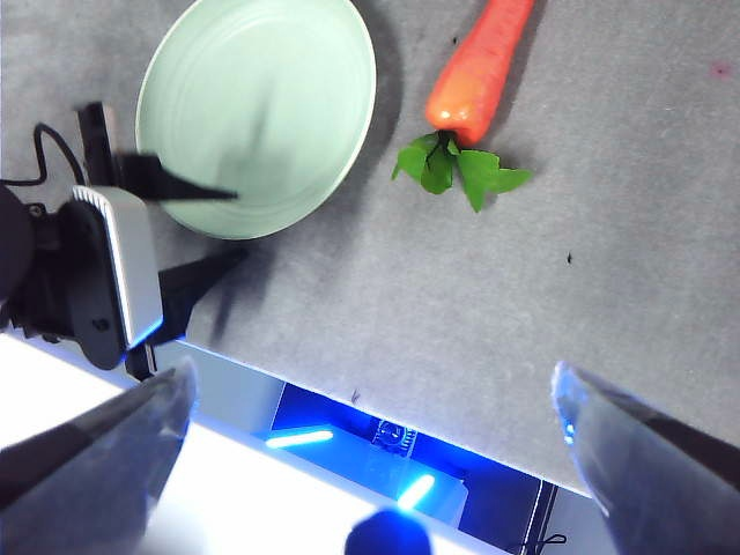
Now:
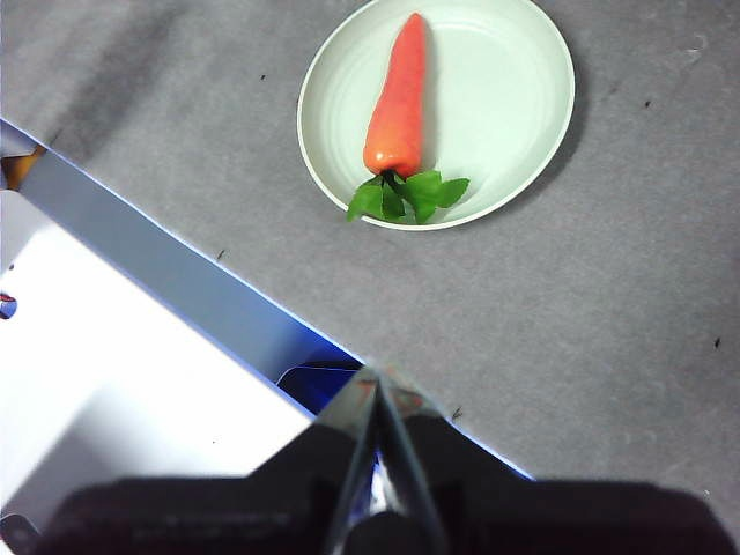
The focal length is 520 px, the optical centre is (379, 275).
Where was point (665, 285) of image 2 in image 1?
[508, 217]
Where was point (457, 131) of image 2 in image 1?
[291, 123]
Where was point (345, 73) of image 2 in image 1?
[176, 98]
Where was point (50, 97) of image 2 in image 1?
out of view
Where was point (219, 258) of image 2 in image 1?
hidden
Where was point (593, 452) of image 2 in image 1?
[481, 397]
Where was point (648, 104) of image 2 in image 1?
[455, 40]
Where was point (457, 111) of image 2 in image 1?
[286, 103]
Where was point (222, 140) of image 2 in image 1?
hidden
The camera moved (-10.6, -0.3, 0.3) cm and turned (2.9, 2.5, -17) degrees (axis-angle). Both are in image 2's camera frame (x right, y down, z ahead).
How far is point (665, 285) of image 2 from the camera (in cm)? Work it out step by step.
Same point in image 1: (508, 217)
Lens distortion: small
Without the rotation = (508, 217) rotated by (-2.9, -2.5, 17) degrees = (491, 280)
Shift in x = 491 - 665 = -174 px
Pixels from centre = 491 - 379 = 112 px
Depth = (focal length * move right - pixels from centre * move ahead) / shift = (520 * (-10.6) - 112 * 0.3) / (-174) = (-5512 - 33.6) / (-174) = -5545.6 / (-174) = 31.9 cm
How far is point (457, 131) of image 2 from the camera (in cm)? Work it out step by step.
Same point in image 1: (291, 123)
Lens distortion: small
Without the rotation = (291, 123) rotated by (-2.9, -2.5, 17) degrees = (313, 128)
Shift in x = 313 - 457 = -144 px
Pixels from centre = 313 - 379 = -66 px
Depth = (focal length * move right - pixels from centre * move ahead) / shift = (520 * (-10.6) - (-66) * 0.3) / (-144) = (-5512 - (-19.8)) / (-144) = -5492.2 / (-144) = 38.1 cm
